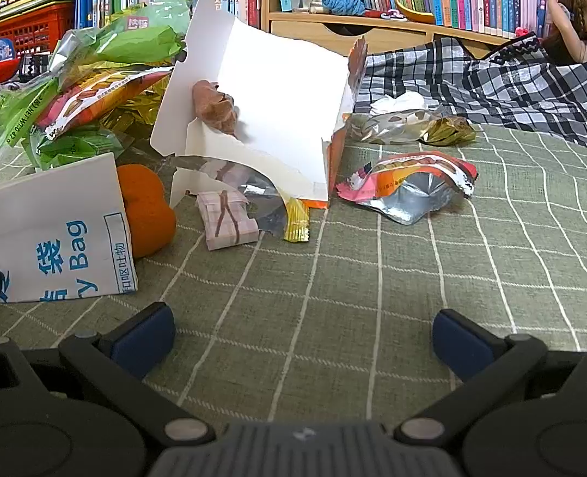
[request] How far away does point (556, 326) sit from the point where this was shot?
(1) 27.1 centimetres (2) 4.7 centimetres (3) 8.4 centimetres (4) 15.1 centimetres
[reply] 4
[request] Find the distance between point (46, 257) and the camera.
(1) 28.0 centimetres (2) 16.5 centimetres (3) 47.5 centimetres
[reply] 2
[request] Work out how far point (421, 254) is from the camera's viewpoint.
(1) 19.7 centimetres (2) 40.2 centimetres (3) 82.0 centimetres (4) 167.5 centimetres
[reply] 1
